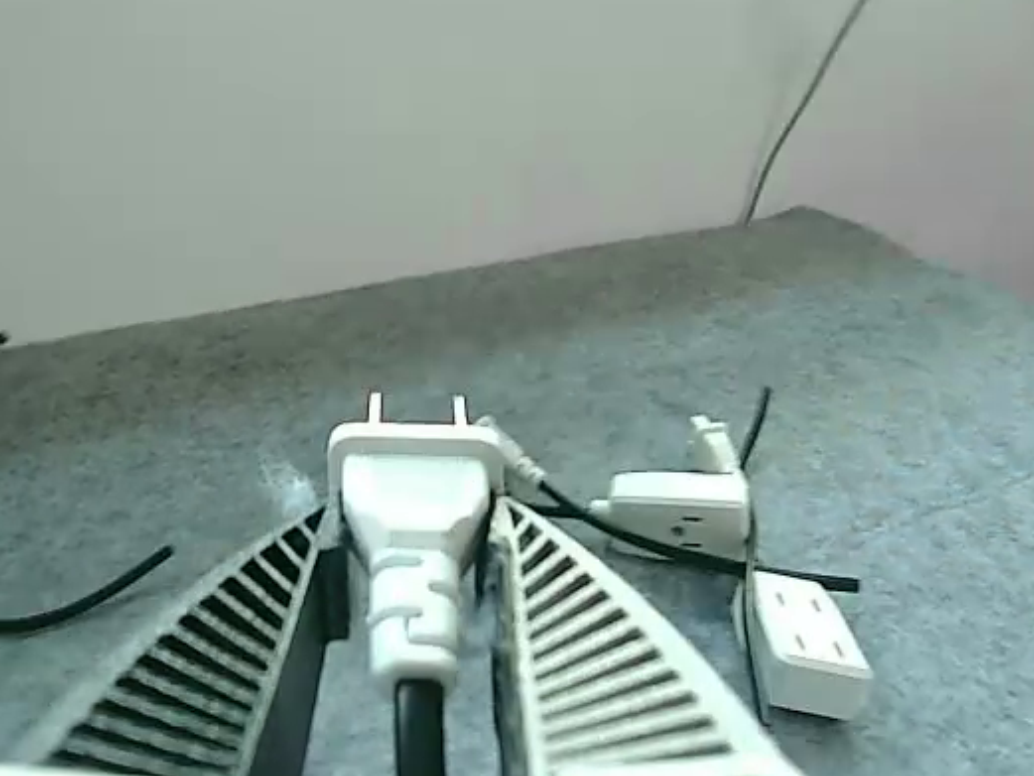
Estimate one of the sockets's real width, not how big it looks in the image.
1.2 in

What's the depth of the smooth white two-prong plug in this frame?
4.7 in

